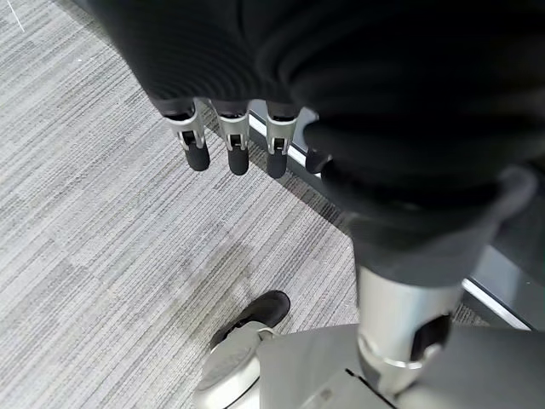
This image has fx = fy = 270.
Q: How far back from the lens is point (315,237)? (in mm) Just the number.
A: 622
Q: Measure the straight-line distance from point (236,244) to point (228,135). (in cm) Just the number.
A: 44.4
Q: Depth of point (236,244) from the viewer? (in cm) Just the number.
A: 59.7
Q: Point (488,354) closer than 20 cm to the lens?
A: Yes.
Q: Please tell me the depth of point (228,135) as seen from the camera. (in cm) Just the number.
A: 17.1
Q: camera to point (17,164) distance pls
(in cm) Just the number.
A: 58.8
